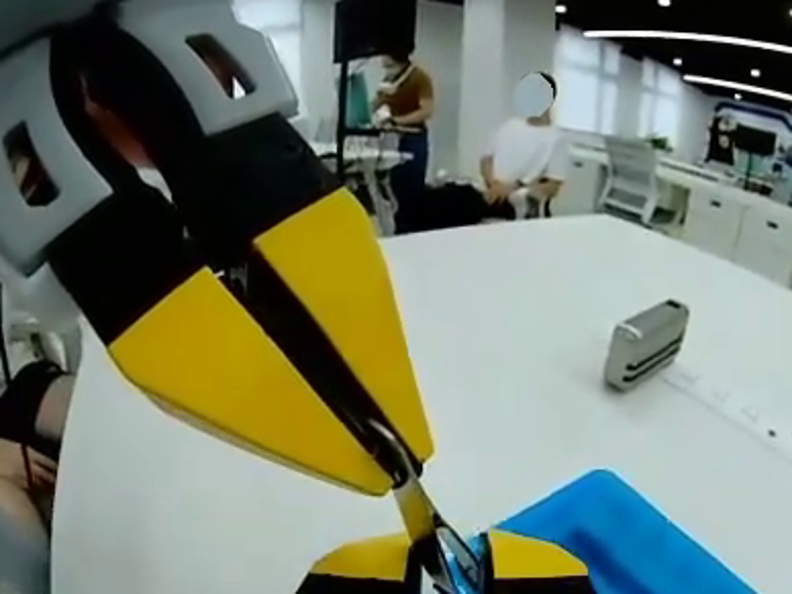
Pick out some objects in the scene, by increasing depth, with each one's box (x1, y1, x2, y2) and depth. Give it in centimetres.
- white cabinet: [680, 190, 743, 259]; 209.9 cm
- white office chair: [598, 139, 661, 227]; 245.1 cm
- white cabinet: [551, 155, 604, 216]; 285.1 cm
- black monitor: [733, 127, 778, 157]; 345.7 cm

